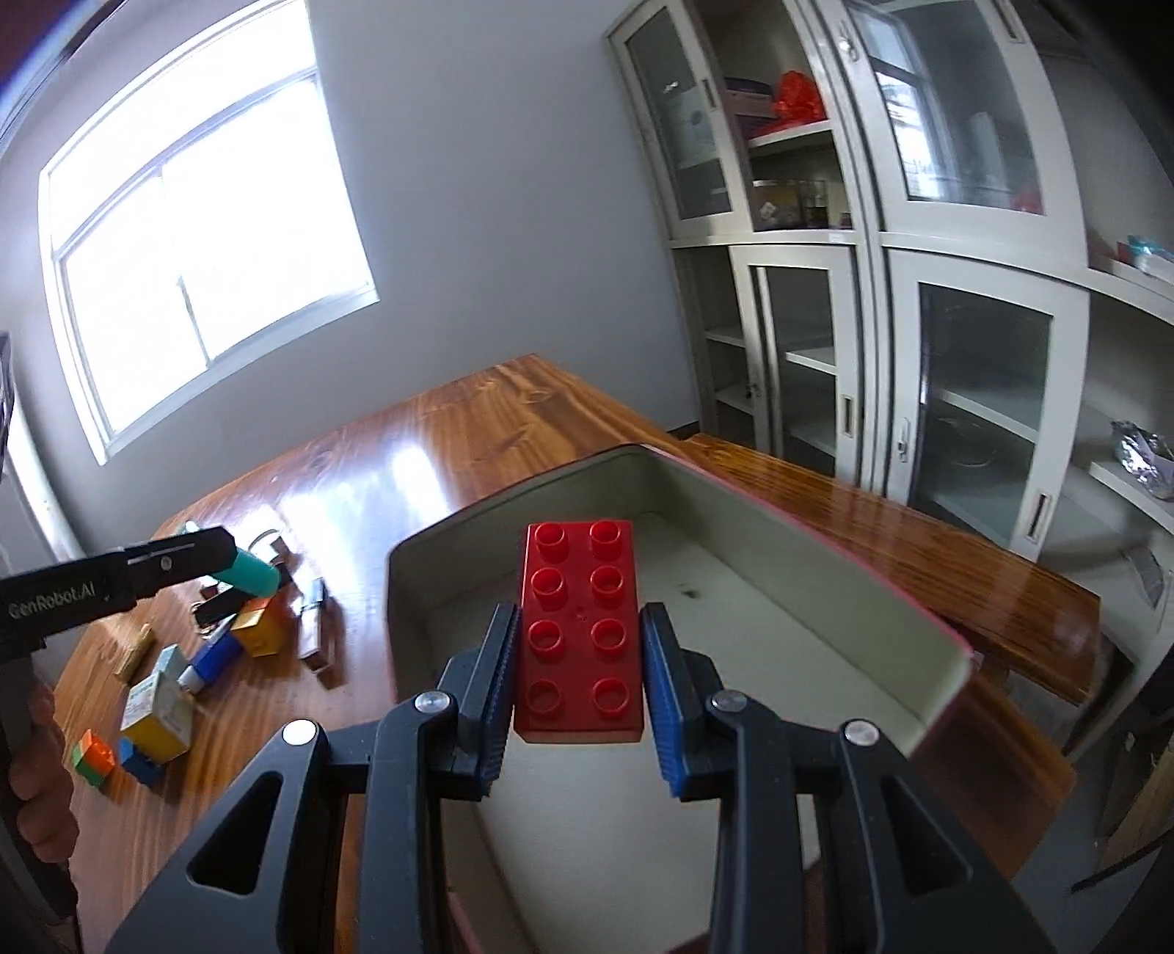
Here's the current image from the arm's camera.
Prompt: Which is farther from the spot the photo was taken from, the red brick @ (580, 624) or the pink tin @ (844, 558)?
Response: That would be the pink tin.

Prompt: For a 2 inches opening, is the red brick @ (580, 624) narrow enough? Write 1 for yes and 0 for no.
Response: 1

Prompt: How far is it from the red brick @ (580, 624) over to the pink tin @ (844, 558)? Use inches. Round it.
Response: Just about 5 inches.

